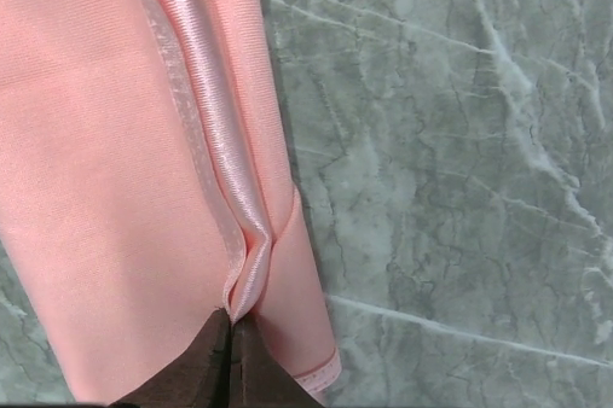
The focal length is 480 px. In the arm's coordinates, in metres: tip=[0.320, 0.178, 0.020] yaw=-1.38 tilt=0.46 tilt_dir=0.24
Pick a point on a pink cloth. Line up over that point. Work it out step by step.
Pink cloth: pixel (104, 104)
Where the gripper would land: (234, 309)
Error right in the image ≈ -0.032 m
Error up in the image ≈ 0.065 m
Image right, in the arm's axes = (cos(yaw), sin(yaw)) = (cos(-1.38), sin(-1.38)) = (0.190, -0.982)
Image up, in the arm's axes = (-sin(yaw), cos(yaw)) = (0.982, 0.190)
Move = error right * image right + error up * image up = -0.032 * (0.190, -0.982) + 0.065 * (0.982, 0.190) = (0.058, 0.044) m
Goal = tip + move = (0.320, 0.178) + (0.058, 0.044) = (0.378, 0.222) m
Distance to move = sqrt(0.058^2 + 0.044^2) = 0.073 m
Lined up before the move (within 0.02 m)? 0.073 >= 0.02, so no
